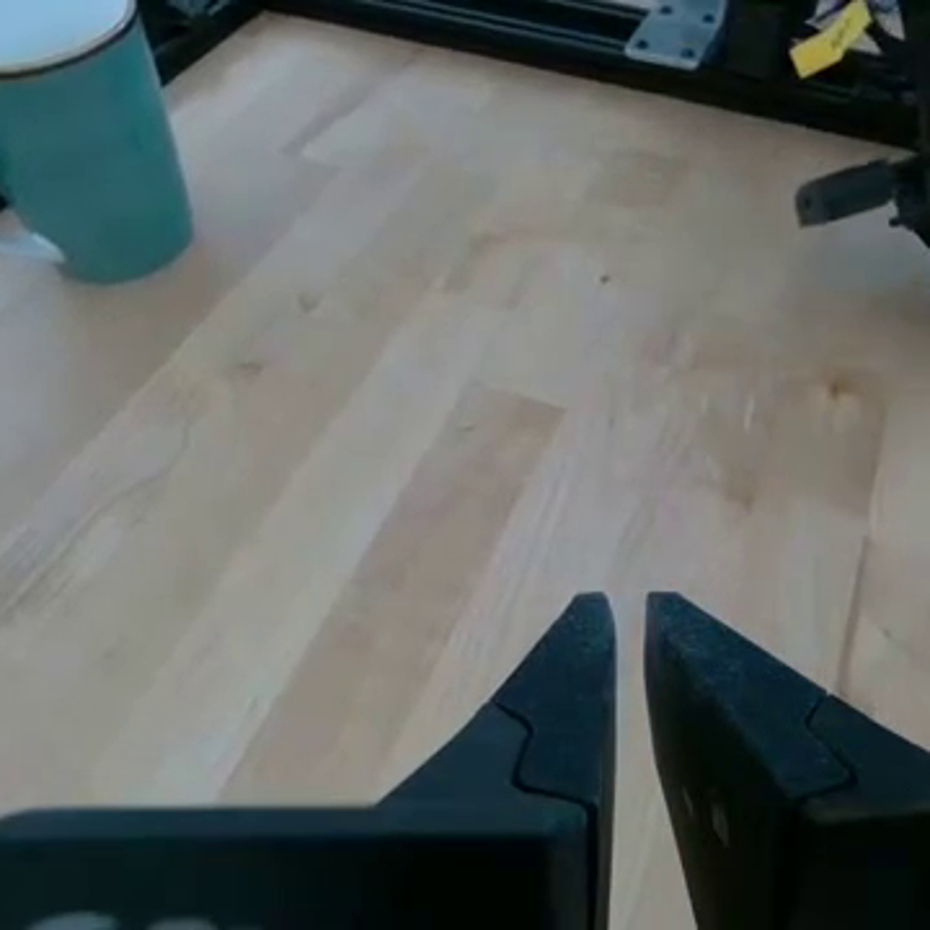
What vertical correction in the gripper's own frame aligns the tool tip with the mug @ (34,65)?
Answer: 9.6 centimetres up
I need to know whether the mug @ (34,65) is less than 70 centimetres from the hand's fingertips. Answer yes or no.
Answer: yes
